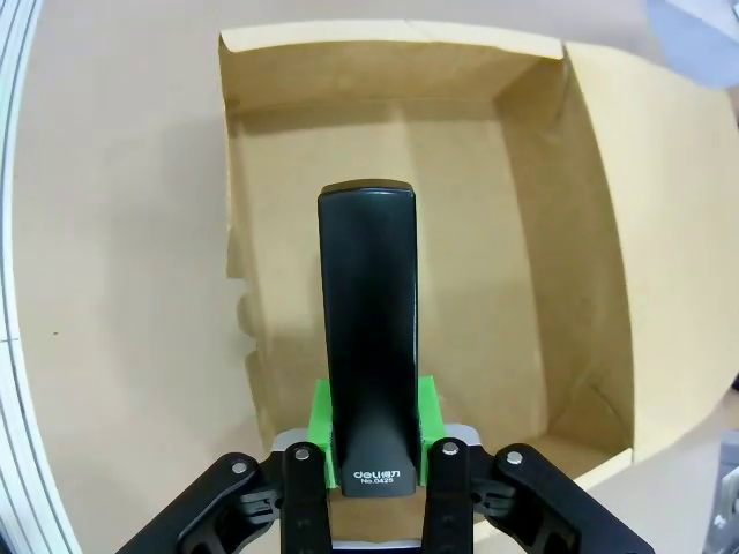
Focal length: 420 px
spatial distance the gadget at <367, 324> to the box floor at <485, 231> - 6.8 inches
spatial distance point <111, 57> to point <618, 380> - 14.7 inches
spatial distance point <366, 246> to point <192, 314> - 5.9 inches
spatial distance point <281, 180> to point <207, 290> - 3.0 inches
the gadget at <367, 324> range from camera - 4.5 inches
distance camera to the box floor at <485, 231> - 10.4 inches
